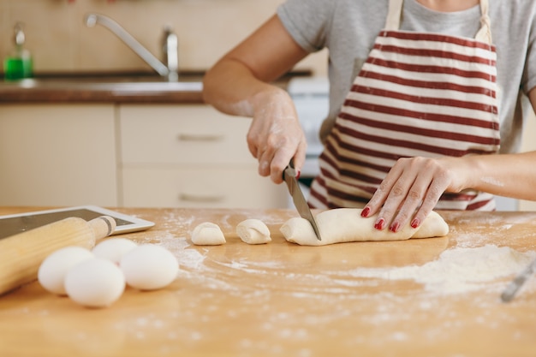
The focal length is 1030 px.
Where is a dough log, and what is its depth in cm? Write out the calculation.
Location: (355, 229)
Edges: (280, 229), (448, 227)
Apparent size = √((448 − 280)² + (229 − 227)²) = 168 px
True size ≈ 21.9 cm
Distance = focal length × true size / apparent size = 1030 × 21.9 / 168 = 134.3 cm
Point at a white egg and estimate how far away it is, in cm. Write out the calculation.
Location: (95, 282)
Edges: (65, 286), (124, 280)
Apparent size = √((124 − 65)² + (286 − 280)²) = 59 px
True size ≈ 6.2 cm
Distance = focal length × true size / apparent size = 1030 × 6.2 / 59 = 108.2 cm
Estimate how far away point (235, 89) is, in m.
1.703
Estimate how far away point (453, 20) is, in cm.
166.1
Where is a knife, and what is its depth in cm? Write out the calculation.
Location: (299, 197)
Edges: (286, 167), (318, 240)
Apparent size = √((318 − 286)² + (240 − 167)²) = 80 px
True size ≈ 10.8 cm
Distance = focal length × true size / apparent size = 1030 × 10.8 / 80 = 139.1 cm
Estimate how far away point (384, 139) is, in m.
1.693
